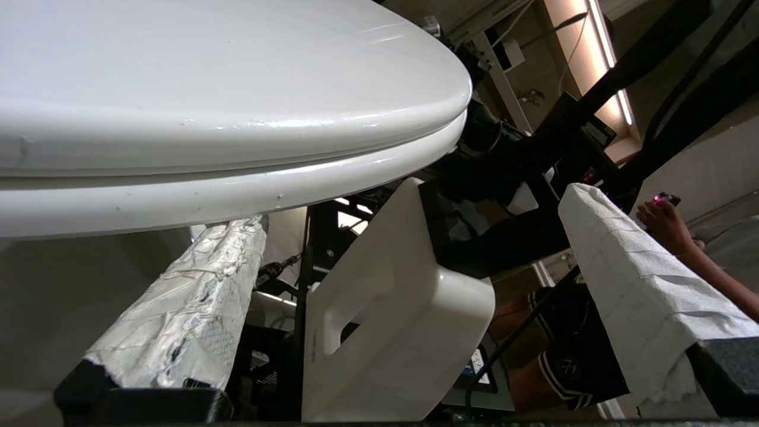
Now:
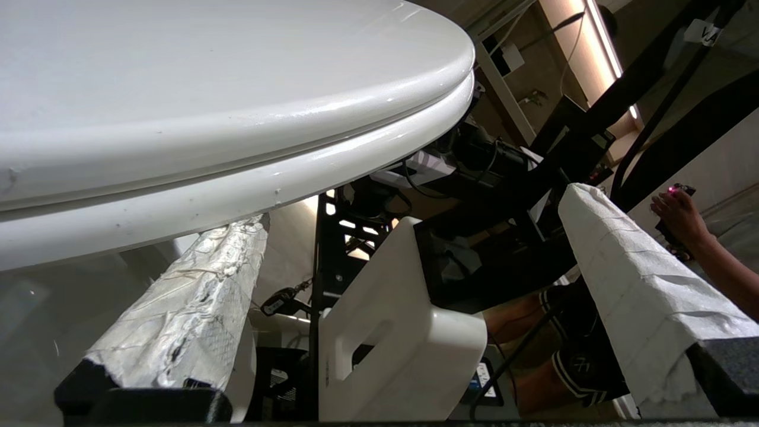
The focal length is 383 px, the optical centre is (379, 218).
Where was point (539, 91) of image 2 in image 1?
[537, 91]
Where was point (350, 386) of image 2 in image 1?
[339, 360]
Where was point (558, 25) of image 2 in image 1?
[560, 24]
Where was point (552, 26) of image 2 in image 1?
[554, 25]
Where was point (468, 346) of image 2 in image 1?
[475, 313]
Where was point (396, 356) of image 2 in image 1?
[394, 323]
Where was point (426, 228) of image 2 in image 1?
[432, 187]
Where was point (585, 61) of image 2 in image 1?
[585, 63]
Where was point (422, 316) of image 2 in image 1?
[426, 278]
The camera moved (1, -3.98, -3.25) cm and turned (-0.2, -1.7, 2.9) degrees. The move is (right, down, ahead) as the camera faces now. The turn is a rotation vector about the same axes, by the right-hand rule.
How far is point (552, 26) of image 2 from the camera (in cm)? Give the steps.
Same point in image 1: (554, 25)
Lens distortion: small
Without the rotation = (554, 25) rotated by (0.2, 1.7, -2.9) degrees = (558, 12)
Parallax in y = 12 - 26 = -14 px
Pixels from centre = 12 - 218 = -206 px
Depth = (focal length · move down - pixels from centre · move ahead) / parallax = (383 · (-3.98) - (-206) · (-3.25)) / (-14) = (-1524.34 - 669.5) / (-14) = -2193.84 / (-14) = 156.7 cm
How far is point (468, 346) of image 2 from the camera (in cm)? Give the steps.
Same point in image 1: (475, 313)
Lens distortion: small
Without the rotation = (475, 313) rotated by (0.2, 1.7, -2.9) degrees = (492, 307)
Parallax in y = 307 - 346 = -39 px
Pixels from centre = 307 - 218 = 89 px
Depth = (focal length · move down - pixels from centre · move ahead) / parallax = (383 · (-3.98) - 89 · (-3.25)) / (-39) = (-1524.34 - (-289.25)) / (-39) = -1235.09 / (-39) = 31.7 cm
